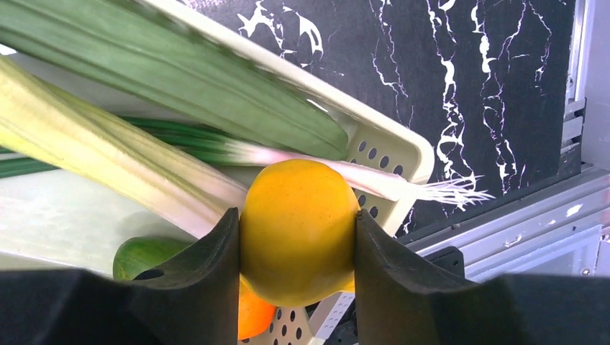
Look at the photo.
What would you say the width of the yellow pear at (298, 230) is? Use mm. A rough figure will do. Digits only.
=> 40
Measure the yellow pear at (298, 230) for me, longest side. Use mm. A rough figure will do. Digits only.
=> 61
